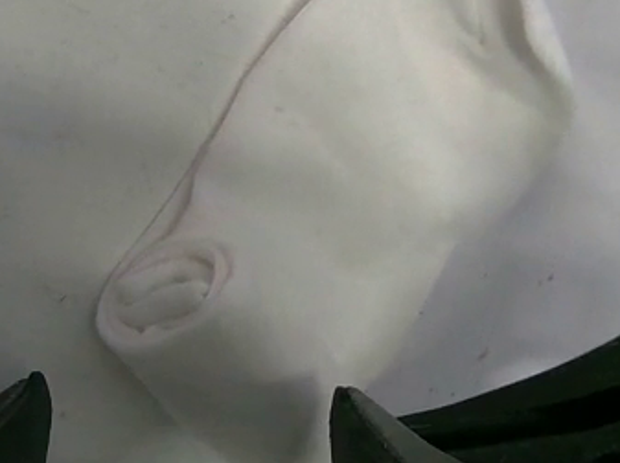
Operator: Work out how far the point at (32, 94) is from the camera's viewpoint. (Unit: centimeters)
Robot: Close to 14 cm.
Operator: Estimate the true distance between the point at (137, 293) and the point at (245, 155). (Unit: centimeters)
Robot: Close to 4 cm.
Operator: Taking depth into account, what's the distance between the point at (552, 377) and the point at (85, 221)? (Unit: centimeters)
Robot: The distance is about 11 cm.
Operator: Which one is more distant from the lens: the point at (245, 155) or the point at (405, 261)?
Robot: the point at (405, 261)
